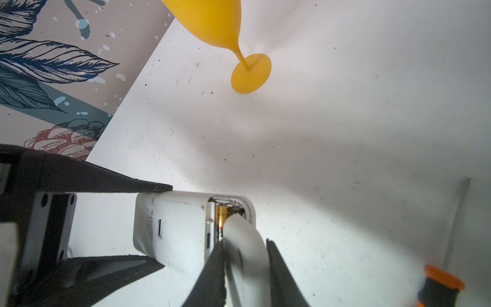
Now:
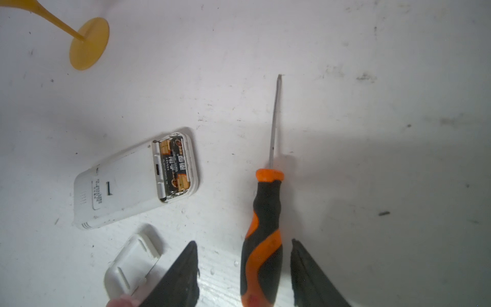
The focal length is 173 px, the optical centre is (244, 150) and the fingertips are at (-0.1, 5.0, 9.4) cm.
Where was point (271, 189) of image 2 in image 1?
[443, 295]
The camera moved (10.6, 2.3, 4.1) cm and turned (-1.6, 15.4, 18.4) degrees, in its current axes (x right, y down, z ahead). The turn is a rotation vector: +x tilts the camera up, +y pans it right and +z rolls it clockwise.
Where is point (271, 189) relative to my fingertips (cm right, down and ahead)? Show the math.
Same point in image 1: (443, 295)
Lens distortion: small
Without the rotation = (443, 295) rotated by (1.6, -15.4, -18.4) degrees = (381, 209)
Shift in x = 381 − 271 = 110 px
Pixels from centre = 381 − 244 = 137 px
Depth = (focal length × move right − pixels from centre × move ahead) ÷ shift = (173 × 10.6 − 137 × 4.1) ÷ 110 = (1833.8 − 561.7) ÷ 110 = 1272.1 ÷ 110 = 11.6 cm
Right of the camera ≈ 1.8 cm
Down from the camera ≈ 2.4 cm
From the fingertips = (right, down, depth) − fingertips = (1.8, 2.4, 11.6) − (-0.1, 5.0, 9.4) = (1.9, -2.6, 2.2) cm
Is that point where the fingertips would close? no
